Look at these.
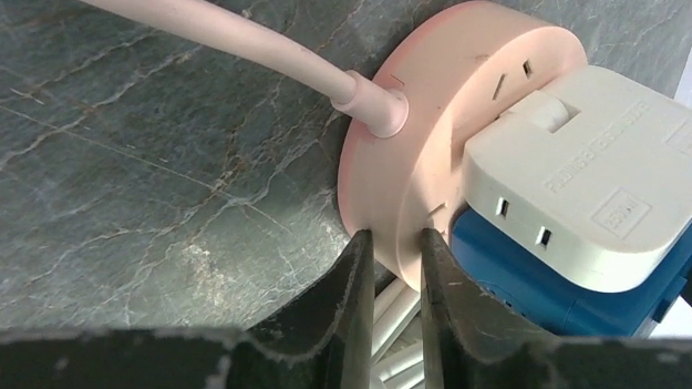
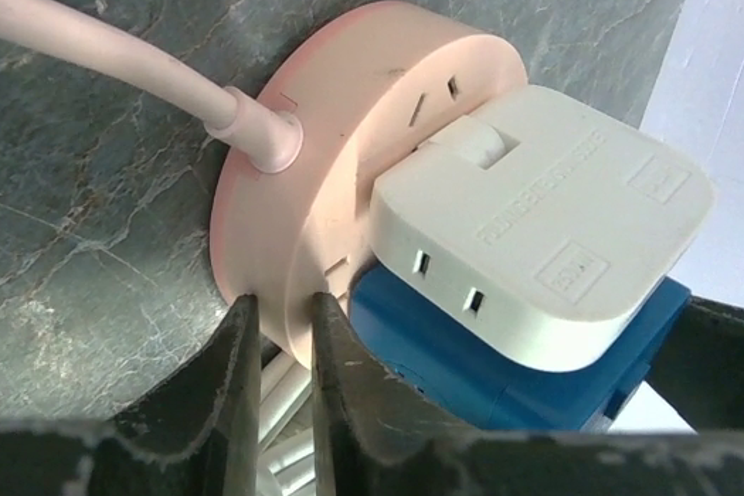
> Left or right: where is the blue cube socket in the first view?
Right.
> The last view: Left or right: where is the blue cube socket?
Right.
